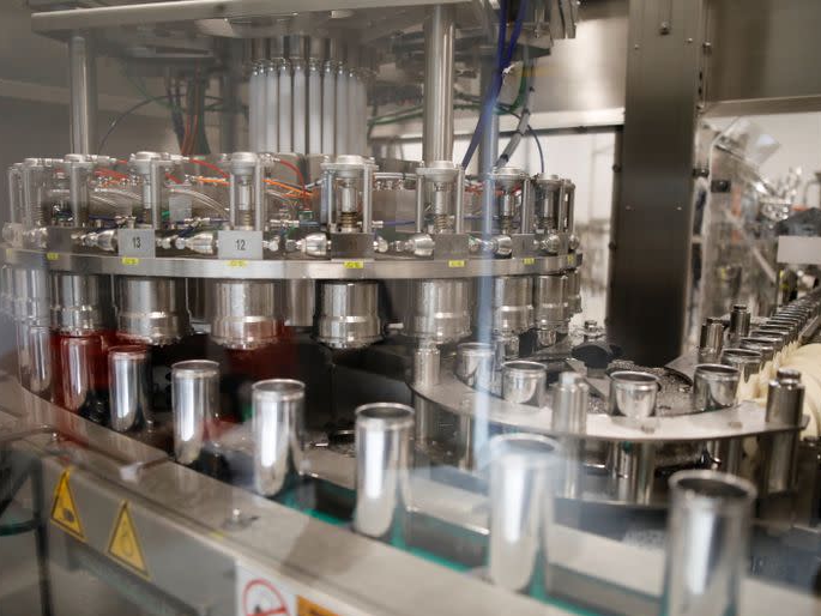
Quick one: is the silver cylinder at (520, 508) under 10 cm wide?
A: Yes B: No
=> A: Yes
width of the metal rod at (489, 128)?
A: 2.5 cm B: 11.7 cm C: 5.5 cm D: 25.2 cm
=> A: 2.5 cm
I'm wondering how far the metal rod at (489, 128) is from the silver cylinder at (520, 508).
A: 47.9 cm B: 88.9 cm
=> B: 88.9 cm
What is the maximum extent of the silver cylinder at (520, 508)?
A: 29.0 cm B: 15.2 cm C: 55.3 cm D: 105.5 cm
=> B: 15.2 cm
